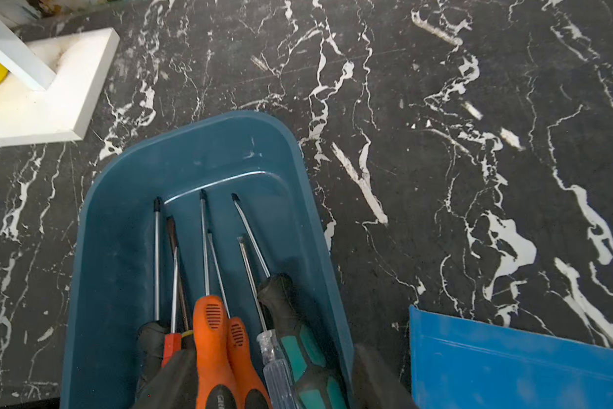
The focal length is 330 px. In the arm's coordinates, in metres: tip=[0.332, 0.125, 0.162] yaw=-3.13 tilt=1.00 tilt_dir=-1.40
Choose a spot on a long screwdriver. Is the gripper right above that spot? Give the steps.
Long screwdriver: at (316, 379)
Spot straight below the gripper: (323, 374)
Offset right in the image ≈ -0.004 m
Offset up in the image ≈ -0.002 m
Image right, in the arm's axes = (cos(yaw), sin(yaw)) = (cos(-3.13), sin(-3.13)) = (-1.000, -0.012)
Image up, in the arm's axes = (-sin(yaw), cos(yaw)) = (0.012, -1.000)
Move = offset right * image right + offset up * image up = -0.004 * (-1.000, -0.012) + (-0.002) * (0.012, -1.000) = (0.004, 0.002) m
Target = tip + move = (0.332, 0.125) + (0.004, 0.002) = (0.336, 0.127) m
Length of the move = sqrt(0.004^2 + 0.002^2) = 0.004 m
Lined up (within 0.02 m)? 0.004 < 0.02, so yes
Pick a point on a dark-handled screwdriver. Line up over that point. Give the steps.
Dark-handled screwdriver: at (251, 390)
Spot straight below the gripper: (323, 374)
Offset right in the image ≈ -0.002 m
Offset up in the image ≈ -0.005 m
Image right, in the arm's axes = (cos(yaw), sin(yaw)) = (cos(-3.13), sin(-3.13)) = (-1.000, -0.012)
Image up, in the arm's axes = (-sin(yaw), cos(yaw)) = (0.012, -1.000)
Move = offset right * image right + offset up * image up = -0.002 * (-1.000, -0.012) + (-0.005) * (0.012, -1.000) = (0.002, 0.005) m
Target = tip + move = (0.332, 0.125) + (0.002, 0.005) = (0.334, 0.130) m
Length of the move = sqrt(0.002^2 + 0.005^2) = 0.005 m
Lined up before the move (within 0.02 m)? 0.005 < 0.02, so yes
